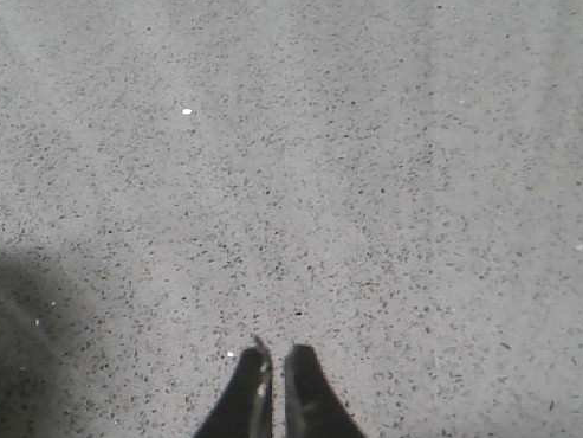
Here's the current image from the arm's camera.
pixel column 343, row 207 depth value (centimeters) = 31
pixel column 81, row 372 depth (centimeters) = 27
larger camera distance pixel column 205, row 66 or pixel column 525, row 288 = pixel column 205, row 66
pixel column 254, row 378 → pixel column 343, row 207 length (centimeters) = 22
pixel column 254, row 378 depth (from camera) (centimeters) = 10
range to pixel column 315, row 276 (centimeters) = 28
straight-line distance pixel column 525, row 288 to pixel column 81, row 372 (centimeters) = 21
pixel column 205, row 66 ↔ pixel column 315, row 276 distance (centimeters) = 21
